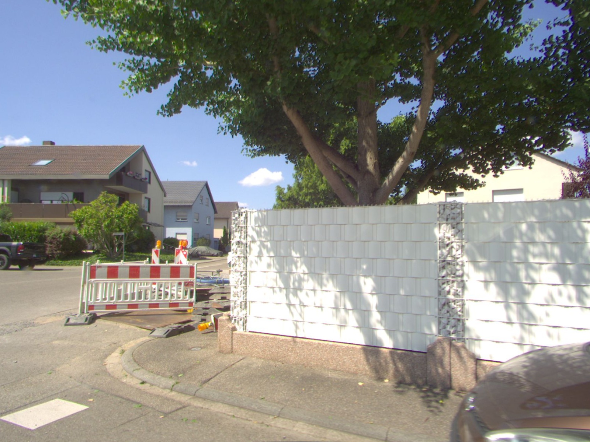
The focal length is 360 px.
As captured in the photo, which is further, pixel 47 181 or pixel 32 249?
pixel 47 181

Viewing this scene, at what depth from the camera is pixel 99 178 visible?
1244 inches

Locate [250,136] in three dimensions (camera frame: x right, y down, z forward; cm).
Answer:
(-59, -108, 481)

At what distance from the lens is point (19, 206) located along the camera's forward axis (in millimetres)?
29930

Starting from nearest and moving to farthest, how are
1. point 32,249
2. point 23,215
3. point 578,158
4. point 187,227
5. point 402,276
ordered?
point 402,276 → point 578,158 → point 32,249 → point 23,215 → point 187,227

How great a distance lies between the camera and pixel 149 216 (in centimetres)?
3740

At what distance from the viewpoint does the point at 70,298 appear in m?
9.45

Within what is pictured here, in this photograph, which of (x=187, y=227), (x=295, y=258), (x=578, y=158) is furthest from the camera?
(x=187, y=227)

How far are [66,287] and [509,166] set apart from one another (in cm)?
1203

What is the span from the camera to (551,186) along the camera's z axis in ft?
82.1

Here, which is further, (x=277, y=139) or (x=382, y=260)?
(x=277, y=139)

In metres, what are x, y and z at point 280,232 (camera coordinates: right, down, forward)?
(-0.20, 0.15, 4.89)

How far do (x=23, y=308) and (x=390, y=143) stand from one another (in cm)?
903

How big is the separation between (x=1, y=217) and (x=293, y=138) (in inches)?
1177

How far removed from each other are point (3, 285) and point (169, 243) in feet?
89.4

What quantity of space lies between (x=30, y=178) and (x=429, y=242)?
122ft

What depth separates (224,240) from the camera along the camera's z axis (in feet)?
191

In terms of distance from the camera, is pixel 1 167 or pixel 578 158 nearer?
pixel 578 158

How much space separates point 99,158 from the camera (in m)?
33.1

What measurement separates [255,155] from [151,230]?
29.7 m

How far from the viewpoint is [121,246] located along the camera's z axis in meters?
30.1

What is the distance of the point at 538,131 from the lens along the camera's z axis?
5.08 metres

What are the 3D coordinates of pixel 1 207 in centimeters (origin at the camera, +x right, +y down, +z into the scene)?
(-2127, -94, 2658)
